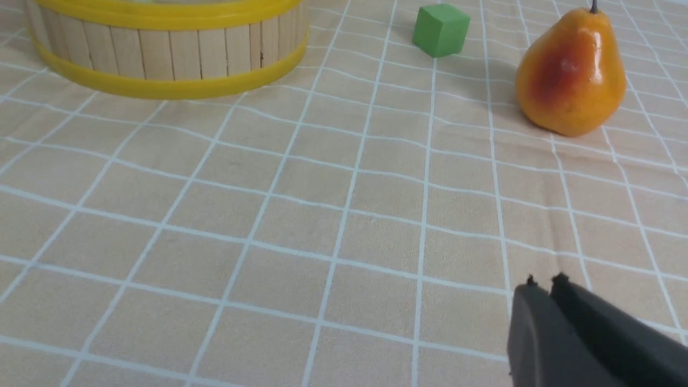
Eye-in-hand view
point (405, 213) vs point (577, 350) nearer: Point (577, 350).
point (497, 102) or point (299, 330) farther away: Point (497, 102).
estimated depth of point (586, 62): 35.2 cm.
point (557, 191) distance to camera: 34.1 cm.
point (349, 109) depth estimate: 37.9 cm.
